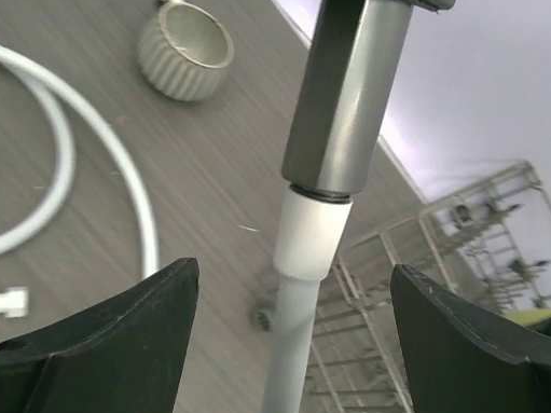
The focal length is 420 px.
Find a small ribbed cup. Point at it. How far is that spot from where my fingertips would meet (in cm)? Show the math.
Where the fingertips would meet: at (292, 271), depth ~ 14.9 cm
Small ribbed cup: at (180, 54), depth ~ 43.9 cm
Forward = object depth - fingertip depth = 43.9 - 14.9 = 29.0 cm
Right of the fingertips ~ -12.2 cm
Down from the fingertips ~ -19.2 cm
Straight-line distance = sqrt(forward**2 + right**2 + down**2) = sqrt(29.0**2 + (-12.2)**2 + (-19.2)**2) = 36.9 cm
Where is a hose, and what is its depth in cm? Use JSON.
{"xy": [38, 80], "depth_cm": 40.5}
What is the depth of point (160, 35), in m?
0.439
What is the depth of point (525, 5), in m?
0.556
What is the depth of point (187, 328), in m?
0.136
